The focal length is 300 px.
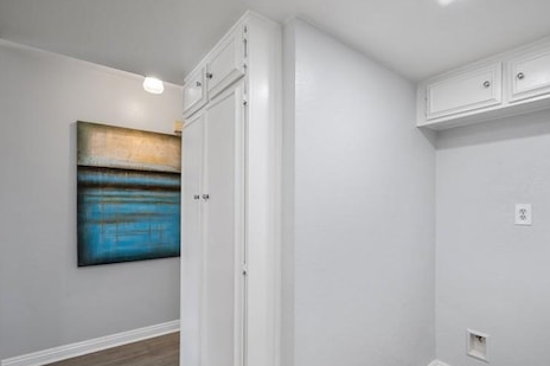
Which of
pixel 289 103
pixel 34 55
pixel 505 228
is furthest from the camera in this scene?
pixel 34 55

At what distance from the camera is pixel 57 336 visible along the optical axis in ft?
8.56

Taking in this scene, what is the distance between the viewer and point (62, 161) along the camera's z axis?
2.78 meters

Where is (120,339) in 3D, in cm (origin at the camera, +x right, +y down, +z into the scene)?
(-147, 151, 286)

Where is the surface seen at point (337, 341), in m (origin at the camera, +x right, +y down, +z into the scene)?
(0.35, 0.89, 1.58)

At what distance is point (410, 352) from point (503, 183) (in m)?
1.36

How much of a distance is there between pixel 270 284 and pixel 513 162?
182cm

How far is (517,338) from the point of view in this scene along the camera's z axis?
181 cm

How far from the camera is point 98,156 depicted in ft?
9.44

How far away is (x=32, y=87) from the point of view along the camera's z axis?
272cm

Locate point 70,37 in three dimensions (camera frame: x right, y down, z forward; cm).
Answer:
(-112, -80, 185)

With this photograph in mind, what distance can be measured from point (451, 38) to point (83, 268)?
3.32 m

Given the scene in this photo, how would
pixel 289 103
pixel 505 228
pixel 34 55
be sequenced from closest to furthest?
pixel 289 103
pixel 505 228
pixel 34 55

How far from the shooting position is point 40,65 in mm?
2765

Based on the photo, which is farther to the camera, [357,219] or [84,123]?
[84,123]

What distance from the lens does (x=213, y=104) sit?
1.88m

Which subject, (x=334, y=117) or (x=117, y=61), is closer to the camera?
(x=334, y=117)

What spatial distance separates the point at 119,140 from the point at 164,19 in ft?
5.45

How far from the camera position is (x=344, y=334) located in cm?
162

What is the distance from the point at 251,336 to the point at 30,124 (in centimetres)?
257

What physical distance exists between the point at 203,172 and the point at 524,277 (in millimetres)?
2215

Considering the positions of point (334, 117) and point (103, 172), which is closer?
point (334, 117)

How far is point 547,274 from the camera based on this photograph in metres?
1.74
